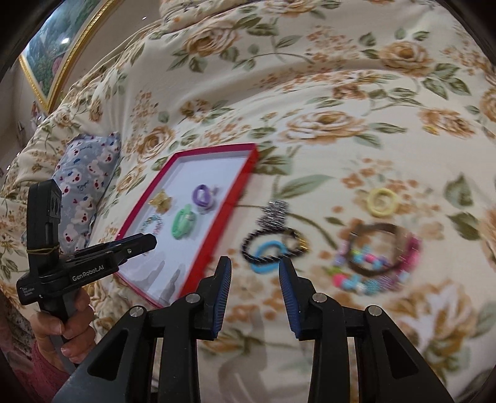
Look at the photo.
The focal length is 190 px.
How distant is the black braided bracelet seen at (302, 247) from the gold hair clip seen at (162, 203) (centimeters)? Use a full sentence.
The actual distance between the gold hair clip seen at (162, 203) and the black braided bracelet seen at (302, 247) is close to 26.2 cm.
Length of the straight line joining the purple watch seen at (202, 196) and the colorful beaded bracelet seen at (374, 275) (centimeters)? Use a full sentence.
The real-world distance between the purple watch seen at (202, 196) and the colorful beaded bracelet seen at (374, 275) is approximately 26.2 cm.
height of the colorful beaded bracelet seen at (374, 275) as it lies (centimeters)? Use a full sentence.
The colorful beaded bracelet seen at (374, 275) rises 2.1 cm from the bed.
